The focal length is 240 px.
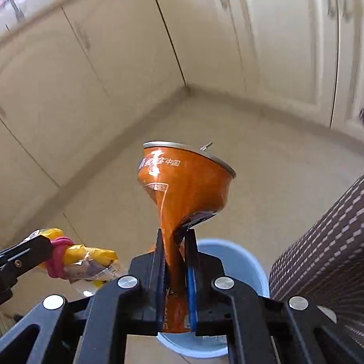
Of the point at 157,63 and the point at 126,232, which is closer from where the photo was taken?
the point at 126,232

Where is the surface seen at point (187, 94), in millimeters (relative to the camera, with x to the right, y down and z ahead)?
(31, -498, 1294)

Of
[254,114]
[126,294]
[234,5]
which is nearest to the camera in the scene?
[126,294]

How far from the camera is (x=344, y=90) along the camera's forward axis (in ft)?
2.049

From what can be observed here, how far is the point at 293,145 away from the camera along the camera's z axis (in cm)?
88.0

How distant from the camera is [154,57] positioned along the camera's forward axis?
3.385ft

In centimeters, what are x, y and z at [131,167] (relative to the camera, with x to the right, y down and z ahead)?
(-22.9, -6.8, 106.7)

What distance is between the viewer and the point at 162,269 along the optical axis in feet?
0.295

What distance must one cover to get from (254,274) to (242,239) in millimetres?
269

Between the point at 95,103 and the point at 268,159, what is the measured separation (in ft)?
2.449

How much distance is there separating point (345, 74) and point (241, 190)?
545mm

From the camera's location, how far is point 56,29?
0.664m

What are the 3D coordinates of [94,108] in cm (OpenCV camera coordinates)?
(-37.4, -31.6, 94.2)

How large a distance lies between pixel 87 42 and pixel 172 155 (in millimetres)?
936

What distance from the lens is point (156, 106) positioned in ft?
3.879

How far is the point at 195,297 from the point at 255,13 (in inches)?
34.50

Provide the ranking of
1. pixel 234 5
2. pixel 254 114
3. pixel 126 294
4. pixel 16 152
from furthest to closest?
pixel 254 114, pixel 16 152, pixel 234 5, pixel 126 294

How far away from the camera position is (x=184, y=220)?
10.3cm

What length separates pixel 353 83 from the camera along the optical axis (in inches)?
22.61

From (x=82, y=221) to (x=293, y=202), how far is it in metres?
0.826

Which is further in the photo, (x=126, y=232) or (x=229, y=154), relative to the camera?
(x=229, y=154)

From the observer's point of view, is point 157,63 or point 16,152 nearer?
point 16,152

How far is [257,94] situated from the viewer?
3.126 ft
